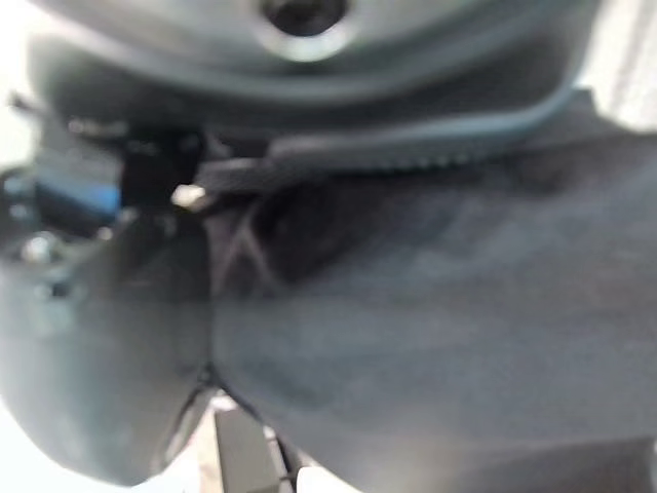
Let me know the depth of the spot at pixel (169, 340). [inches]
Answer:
Roughly 2.8 inches
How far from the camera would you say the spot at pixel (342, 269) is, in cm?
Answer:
Roughly 8.5 centimeters
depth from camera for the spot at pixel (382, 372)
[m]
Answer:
Roughly 0.079 meters
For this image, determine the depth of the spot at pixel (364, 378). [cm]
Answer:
Roughly 7.9 centimeters
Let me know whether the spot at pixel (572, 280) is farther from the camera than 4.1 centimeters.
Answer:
Yes
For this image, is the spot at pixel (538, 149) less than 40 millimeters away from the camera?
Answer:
No
